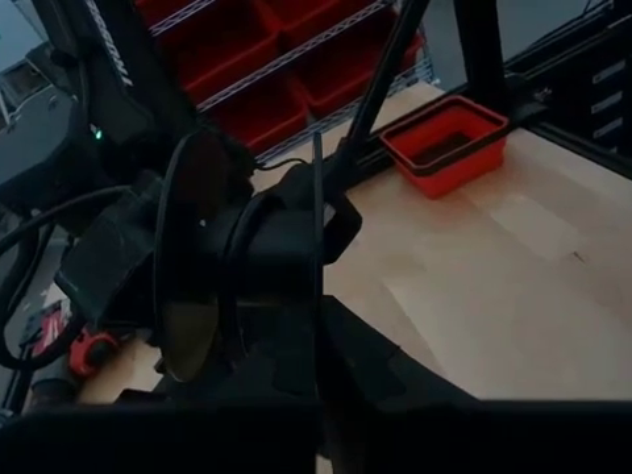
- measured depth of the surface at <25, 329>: 0.599 meters
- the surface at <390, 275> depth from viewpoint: 0.446 meters
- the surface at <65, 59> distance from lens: 0.313 meters
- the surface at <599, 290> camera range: 0.351 meters
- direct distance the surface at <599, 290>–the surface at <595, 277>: 0.013 meters
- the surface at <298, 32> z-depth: 1.704 meters
